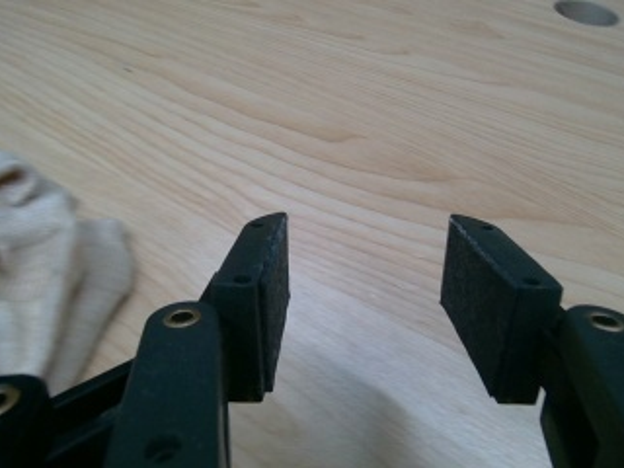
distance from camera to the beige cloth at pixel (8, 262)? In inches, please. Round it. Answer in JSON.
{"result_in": 6}
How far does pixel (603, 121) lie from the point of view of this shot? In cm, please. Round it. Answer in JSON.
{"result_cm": 22}
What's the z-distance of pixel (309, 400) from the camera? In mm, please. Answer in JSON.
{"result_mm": 125}
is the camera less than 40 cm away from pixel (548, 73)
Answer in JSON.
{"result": true}
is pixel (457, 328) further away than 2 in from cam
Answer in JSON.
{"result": true}
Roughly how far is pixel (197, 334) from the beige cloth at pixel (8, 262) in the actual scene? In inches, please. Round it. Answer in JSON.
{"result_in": 5}
